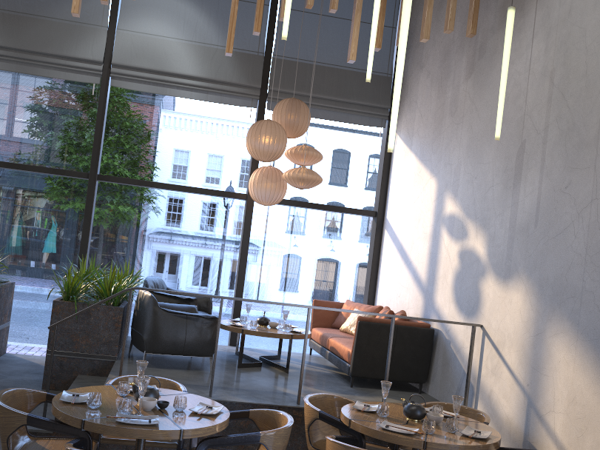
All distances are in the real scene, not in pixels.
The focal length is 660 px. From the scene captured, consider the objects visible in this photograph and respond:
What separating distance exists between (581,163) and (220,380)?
3.67 meters

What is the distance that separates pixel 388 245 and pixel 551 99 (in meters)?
3.74

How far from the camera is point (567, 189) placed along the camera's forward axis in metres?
4.97

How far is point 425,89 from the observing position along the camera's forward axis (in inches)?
322

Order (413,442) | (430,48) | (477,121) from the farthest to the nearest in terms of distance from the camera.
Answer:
1. (430,48)
2. (477,121)
3. (413,442)

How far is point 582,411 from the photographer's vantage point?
14.6ft

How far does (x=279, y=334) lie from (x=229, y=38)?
3.09 metres

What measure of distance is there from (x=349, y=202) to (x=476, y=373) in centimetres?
2094

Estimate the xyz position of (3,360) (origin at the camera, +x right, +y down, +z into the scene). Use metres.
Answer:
(-3.53, 1.61, 7.63)

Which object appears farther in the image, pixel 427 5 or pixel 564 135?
pixel 427 5

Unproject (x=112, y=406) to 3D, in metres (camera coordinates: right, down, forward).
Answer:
(-1.14, 1.10, 3.92)

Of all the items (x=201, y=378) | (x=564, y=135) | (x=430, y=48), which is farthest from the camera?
(x=430, y=48)

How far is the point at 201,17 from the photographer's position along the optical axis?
343 inches

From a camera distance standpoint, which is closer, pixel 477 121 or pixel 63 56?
pixel 477 121

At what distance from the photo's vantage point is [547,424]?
15.8ft

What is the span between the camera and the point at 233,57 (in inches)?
345

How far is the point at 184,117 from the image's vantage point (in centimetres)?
2553

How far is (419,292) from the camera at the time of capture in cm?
750

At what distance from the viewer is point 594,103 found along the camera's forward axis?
4.79m

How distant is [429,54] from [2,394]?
632cm

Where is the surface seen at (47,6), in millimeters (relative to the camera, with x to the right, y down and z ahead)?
(-3236, -2804, 8340)

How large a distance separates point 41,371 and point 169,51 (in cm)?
433

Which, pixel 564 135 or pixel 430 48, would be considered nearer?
pixel 564 135
